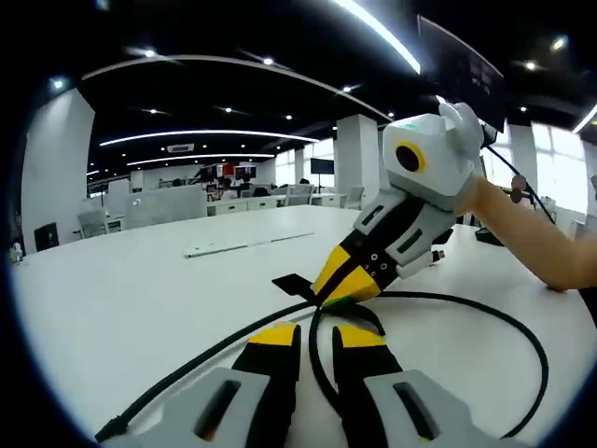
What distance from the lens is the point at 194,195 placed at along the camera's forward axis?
0.872 m

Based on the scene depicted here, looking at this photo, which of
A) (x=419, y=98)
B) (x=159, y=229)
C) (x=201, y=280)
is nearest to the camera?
(x=201, y=280)

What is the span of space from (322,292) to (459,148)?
0.164 meters

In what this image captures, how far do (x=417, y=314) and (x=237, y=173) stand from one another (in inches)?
220.16

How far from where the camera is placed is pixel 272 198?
2652 mm

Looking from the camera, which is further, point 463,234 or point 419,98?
point 419,98

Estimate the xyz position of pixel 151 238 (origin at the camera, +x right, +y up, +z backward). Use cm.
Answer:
(-47.8, -2.1, -43.5)

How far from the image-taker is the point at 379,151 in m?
4.803

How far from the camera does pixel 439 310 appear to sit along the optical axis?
5.87 inches

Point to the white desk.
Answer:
(140, 281)

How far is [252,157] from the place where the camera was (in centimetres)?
566.2

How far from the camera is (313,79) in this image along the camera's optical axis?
2.660 m

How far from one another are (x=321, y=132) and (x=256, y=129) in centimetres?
184.3

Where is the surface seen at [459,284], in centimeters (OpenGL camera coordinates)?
(18.0, -6.5, -18.9)

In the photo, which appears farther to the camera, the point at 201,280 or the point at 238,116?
the point at 238,116

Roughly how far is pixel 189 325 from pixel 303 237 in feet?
1.072

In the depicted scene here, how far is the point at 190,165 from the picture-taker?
5.442 meters

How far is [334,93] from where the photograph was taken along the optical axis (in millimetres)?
3337
